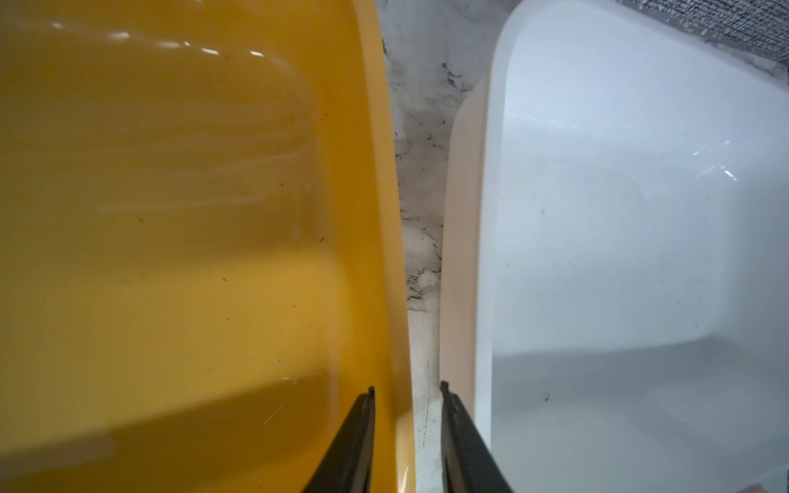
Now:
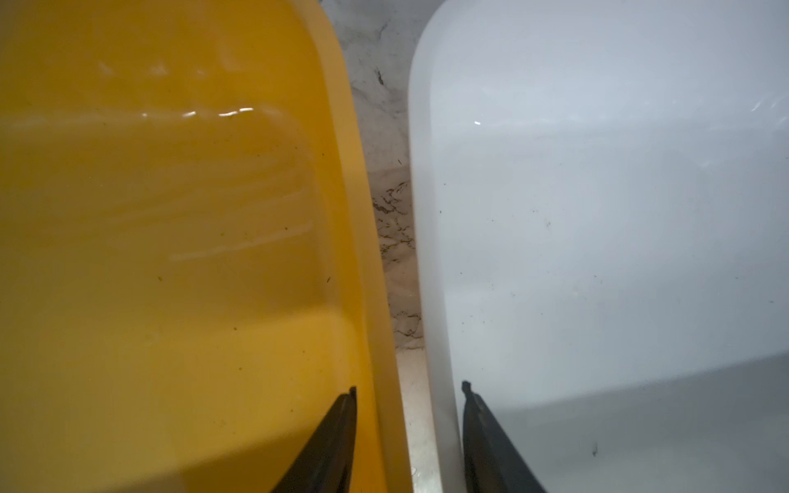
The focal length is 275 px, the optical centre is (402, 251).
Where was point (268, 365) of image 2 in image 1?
[254, 319]
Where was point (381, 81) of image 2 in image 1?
[386, 54]
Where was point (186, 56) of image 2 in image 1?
out of view
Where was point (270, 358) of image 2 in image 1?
[256, 313]
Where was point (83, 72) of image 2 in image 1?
out of view
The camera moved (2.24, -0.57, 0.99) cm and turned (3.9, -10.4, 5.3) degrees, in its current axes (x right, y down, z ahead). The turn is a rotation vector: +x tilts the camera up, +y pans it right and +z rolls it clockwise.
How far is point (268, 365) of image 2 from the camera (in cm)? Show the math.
In image 1: (254, 319)
Lens distortion: small
Corrected for the turn = (254, 319) rotated by (-3.9, 10.4, -5.3) degrees = (318, 344)
Parallax in x = 318 - 268 = 50 px
Pixels from centre = 318 - 402 = -84 px
Depth = (focal length * move right - pixels from centre * move ahead) / parallax = (275 * 2.24 - (-84) * 0.99) / 50 = (616 - (-83.16)) / 50 = 699.16 / 50 = 14.0 cm
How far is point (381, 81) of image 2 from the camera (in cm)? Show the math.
In image 1: (386, 54)
Lens distortion: small, but non-square pixels can throw off triangulation
Depth: about 15.4 cm
